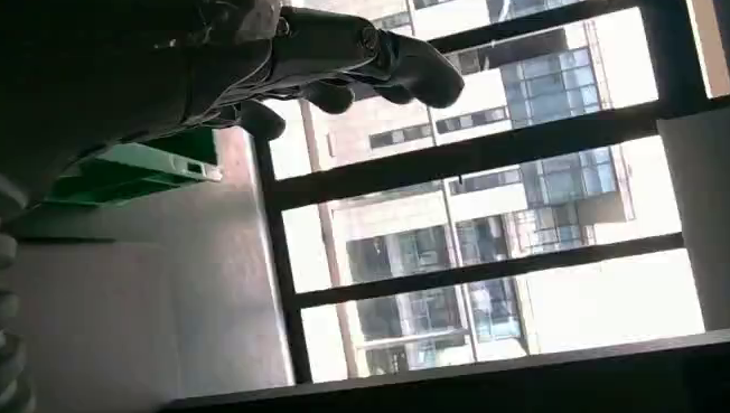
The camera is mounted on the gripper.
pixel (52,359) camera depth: 11.6 inches
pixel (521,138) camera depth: 100.1 inches
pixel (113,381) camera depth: 13.6 inches
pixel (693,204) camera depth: 74.1 inches
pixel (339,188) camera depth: 109.7 inches
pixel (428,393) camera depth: 13.4 inches
